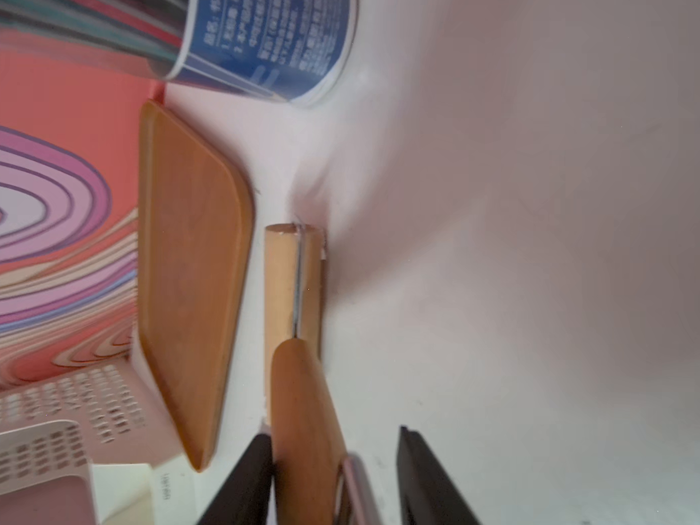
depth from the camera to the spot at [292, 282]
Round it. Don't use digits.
Seventeen centimetres.
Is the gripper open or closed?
Partly closed, around a handle
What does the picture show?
A gripper's dark fingers are around a tool with an orange-brown handle, its thin metal part over a light wooden piece on a white surface, near a brown tray, a blue labelled container and a pale perforated basket.
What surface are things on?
A plain white surface
